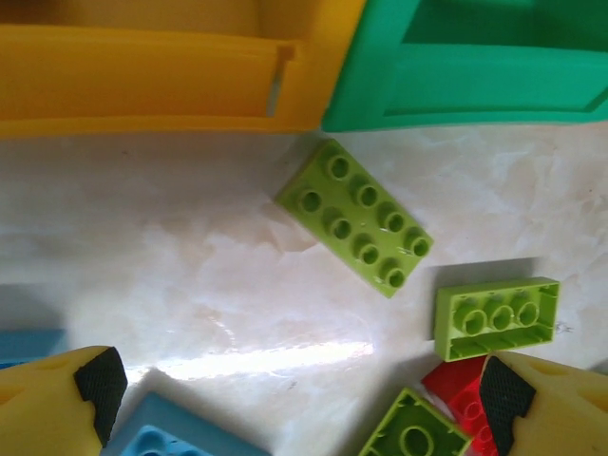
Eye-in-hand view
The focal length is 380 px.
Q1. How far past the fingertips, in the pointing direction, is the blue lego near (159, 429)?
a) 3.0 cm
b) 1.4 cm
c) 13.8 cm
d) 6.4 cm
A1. b

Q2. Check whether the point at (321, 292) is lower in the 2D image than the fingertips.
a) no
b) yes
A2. a

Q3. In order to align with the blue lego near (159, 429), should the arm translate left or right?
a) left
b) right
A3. a

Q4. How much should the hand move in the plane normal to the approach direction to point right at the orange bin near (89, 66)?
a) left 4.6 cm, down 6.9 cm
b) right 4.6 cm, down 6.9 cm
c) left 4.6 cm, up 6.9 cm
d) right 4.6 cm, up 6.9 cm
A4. c

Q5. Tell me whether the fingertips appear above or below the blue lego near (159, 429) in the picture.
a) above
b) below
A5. a

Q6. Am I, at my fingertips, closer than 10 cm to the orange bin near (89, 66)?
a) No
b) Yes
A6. b

